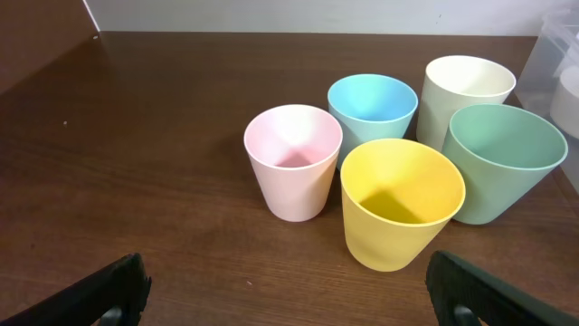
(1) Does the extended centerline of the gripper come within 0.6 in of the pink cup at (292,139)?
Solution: Nope.
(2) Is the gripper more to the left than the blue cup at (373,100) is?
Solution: Yep.
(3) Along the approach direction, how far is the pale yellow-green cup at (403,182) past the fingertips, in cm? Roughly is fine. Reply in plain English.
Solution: Counting only the direction the gripper points, the pale yellow-green cup at (403,182) is ahead of the jaw tips by 13 cm.
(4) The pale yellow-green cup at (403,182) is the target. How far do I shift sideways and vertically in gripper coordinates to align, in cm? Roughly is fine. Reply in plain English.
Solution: The alignment correction needed for the pale yellow-green cup at (403,182) in the gripper frame is 9 cm to the right and 4 cm down.
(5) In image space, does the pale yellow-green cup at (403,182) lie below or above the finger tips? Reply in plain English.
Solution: The pale yellow-green cup at (403,182) appears above the finger tips in the photo.
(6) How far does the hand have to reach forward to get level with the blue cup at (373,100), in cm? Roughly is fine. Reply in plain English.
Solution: Moving straight along its axis, the tool tip reaches the level of the blue cup at (373,100) after 22 cm.
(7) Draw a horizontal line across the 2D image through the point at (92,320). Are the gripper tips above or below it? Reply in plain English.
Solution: The gripper tips appear above the point at (92,320) in the 2D image.
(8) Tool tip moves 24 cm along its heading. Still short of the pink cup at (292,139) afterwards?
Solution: Nope.
